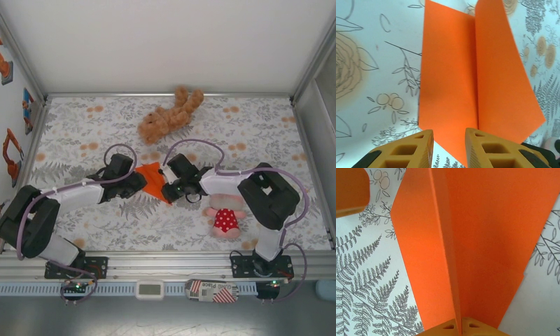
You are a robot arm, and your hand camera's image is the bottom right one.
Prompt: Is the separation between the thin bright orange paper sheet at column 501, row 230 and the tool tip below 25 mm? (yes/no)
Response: no

